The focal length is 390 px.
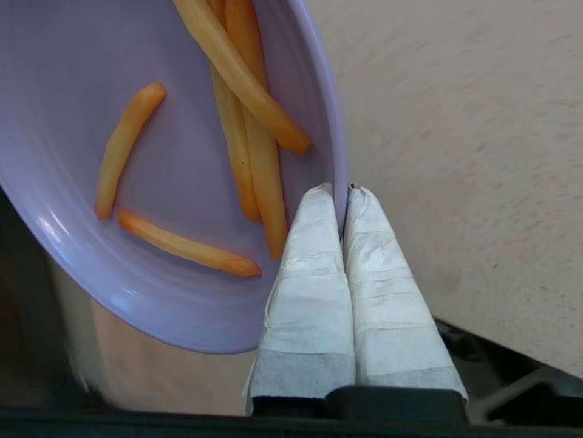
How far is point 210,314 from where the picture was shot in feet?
0.634

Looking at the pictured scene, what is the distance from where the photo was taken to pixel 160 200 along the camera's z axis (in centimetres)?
20.2

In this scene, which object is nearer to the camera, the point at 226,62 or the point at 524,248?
the point at 226,62

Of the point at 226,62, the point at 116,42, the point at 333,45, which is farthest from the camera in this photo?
the point at 333,45

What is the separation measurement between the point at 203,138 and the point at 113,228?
7.7cm

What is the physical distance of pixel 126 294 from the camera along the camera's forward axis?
0.673 ft

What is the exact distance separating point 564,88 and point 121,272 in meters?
0.242

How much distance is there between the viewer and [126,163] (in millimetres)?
200

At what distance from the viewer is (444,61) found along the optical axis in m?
0.200

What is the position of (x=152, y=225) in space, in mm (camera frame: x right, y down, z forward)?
(-73, 4, 206)

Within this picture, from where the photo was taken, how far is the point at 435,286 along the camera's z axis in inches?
10.52

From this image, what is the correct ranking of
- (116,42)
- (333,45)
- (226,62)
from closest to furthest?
(226,62)
(116,42)
(333,45)

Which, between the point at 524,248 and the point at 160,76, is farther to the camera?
the point at 524,248

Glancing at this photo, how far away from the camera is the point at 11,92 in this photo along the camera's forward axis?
187 mm

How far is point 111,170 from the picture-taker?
0.196 meters

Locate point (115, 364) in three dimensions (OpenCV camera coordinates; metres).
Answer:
(-0.213, 0.175, 0.472)

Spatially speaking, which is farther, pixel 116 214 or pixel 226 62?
pixel 116 214

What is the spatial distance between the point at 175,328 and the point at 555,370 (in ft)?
0.831

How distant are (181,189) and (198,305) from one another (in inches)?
2.30

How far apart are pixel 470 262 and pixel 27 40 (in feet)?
0.880

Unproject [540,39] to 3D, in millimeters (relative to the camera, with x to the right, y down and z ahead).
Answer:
(117, -84, 181)

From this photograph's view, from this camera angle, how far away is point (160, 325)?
19.6cm
